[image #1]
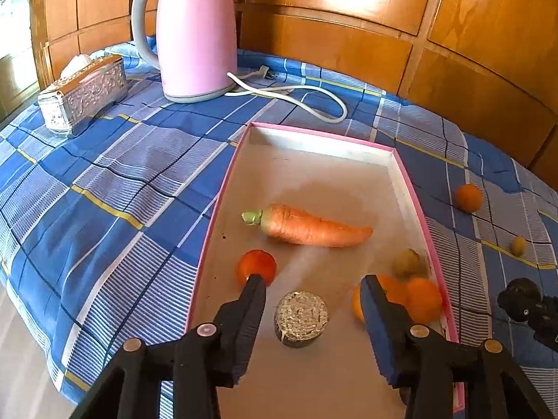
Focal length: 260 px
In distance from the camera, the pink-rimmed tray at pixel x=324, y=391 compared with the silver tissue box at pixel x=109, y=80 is closer.
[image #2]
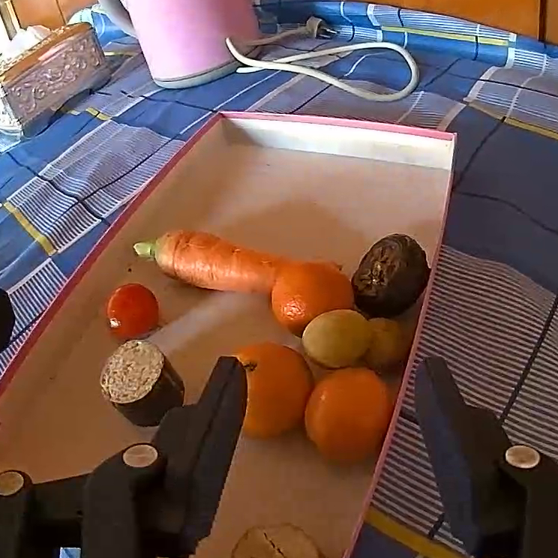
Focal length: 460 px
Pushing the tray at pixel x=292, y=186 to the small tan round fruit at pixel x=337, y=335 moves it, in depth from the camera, closer
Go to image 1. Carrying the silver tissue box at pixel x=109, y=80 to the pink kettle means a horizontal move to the right in the frame.
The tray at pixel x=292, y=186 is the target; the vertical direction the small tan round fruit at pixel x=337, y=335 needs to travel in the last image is up.
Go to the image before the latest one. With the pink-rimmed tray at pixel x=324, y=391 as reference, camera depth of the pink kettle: farther.
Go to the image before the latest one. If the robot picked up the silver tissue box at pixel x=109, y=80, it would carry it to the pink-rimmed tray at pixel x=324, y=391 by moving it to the right in the frame.
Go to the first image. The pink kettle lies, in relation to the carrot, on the left side of it in the image.
